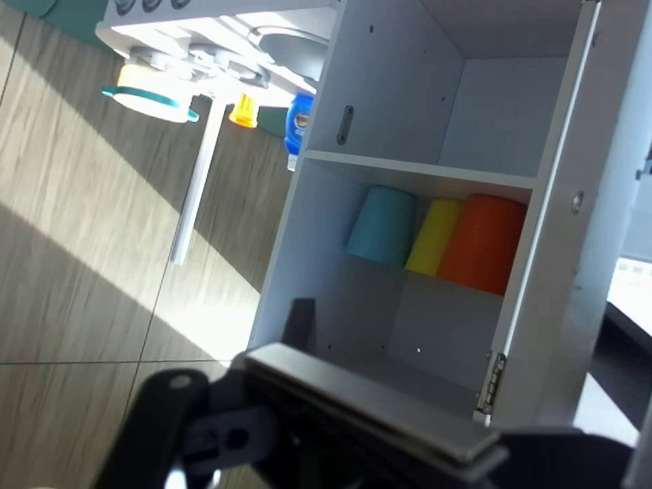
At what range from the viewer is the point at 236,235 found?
2890 millimetres

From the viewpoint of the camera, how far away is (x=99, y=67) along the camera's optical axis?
2227mm

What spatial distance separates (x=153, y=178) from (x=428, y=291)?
208.2 cm

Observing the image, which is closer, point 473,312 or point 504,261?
point 504,261

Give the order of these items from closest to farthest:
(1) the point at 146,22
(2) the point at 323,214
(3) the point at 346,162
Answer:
(3) the point at 346,162, (2) the point at 323,214, (1) the point at 146,22

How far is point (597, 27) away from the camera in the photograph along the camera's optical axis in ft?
1.12

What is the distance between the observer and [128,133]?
7.731 ft

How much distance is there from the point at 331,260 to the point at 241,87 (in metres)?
0.41

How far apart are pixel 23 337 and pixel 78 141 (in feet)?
2.96

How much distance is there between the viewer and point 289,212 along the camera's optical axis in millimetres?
498

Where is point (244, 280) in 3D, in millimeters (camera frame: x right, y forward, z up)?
(-480, 3007, -218)

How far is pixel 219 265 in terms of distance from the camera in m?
2.86

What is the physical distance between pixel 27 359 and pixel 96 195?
2.614 ft

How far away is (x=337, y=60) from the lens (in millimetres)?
512

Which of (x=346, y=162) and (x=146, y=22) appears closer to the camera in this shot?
(x=346, y=162)

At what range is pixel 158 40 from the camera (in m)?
0.77

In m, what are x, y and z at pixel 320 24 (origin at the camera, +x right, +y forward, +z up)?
(-0.006, 0.551, 0.242)

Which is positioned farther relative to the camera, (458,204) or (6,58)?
(6,58)

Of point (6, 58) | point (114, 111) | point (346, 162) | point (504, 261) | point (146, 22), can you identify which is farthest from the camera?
point (114, 111)

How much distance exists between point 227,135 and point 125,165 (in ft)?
1.89

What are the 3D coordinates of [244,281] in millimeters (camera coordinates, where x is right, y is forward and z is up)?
(-481, 3010, -222)

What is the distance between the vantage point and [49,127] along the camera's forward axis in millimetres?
2163

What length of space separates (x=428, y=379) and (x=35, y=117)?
2111 millimetres
